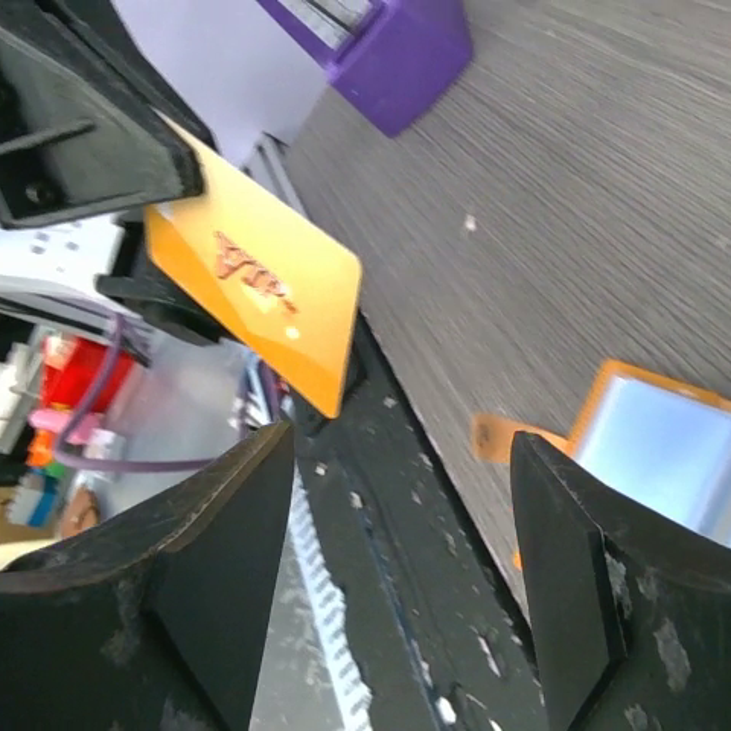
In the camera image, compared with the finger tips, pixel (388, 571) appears lower.
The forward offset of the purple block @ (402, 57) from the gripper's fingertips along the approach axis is 0.374 meters.
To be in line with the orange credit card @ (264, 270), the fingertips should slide 0.033 meters to the left.
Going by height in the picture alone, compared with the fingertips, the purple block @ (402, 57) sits higher.
